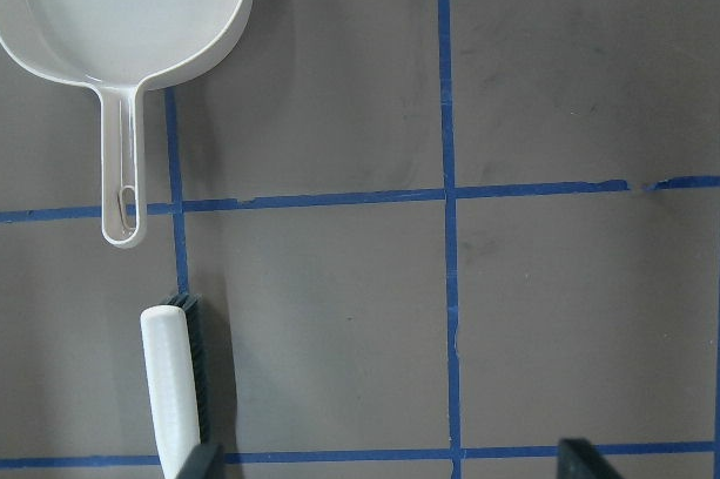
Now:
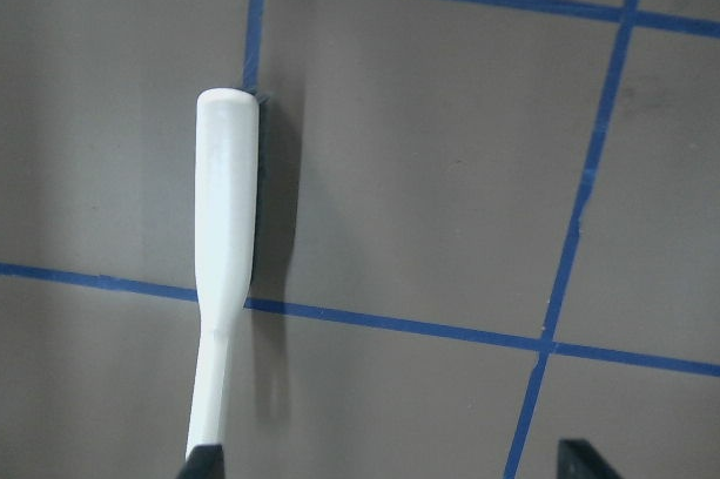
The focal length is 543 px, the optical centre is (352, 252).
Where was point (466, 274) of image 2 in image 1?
[378, 404]
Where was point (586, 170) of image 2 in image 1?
[449, 308]
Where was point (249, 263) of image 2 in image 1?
[199, 430]
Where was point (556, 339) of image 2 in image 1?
[463, 446]
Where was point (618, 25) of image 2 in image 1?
[444, 200]
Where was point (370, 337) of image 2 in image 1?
[313, 470]
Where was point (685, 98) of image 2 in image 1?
[509, 242]
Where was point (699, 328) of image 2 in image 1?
[579, 416]
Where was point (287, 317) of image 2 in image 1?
[243, 465]
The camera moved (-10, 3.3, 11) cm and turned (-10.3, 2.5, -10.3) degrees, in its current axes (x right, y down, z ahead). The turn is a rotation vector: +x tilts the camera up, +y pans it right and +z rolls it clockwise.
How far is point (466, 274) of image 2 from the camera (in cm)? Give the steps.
In image 1: (378, 404)
Lens distortion: small
With the camera's turn undone = (378, 404) rotated by (10.3, -2.5, 10.3) degrees = (336, 303)
Disparity in x = 336 − 466 = -130 px
Pixels from centre = 336 − 352 = -16 px
Depth = (focal length × move right − pixels from centre × move ahead) / disparity = (543 × (-10) − (-16) × 11) / (-130) = (-5430 − (-176)) / (-130) = -5254 / (-130) = 40.4 cm
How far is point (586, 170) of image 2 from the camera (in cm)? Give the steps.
In image 1: (449, 308)
Lens distortion: small
With the camera's turn undone = (449, 308) rotated by (10.3, -2.5, 10.3) degrees = (422, 225)
Disparity in x = 422 − 586 = -164 px
Pixels from centre = 422 − 352 = 70 px
Depth = (focal length × move right − pixels from centre × move ahead) / disparity = (543 × (-10) − 70 × 11) / (-164) = (-5430 − 770) / (-164) = -6200 / (-164) = 37.8 cm
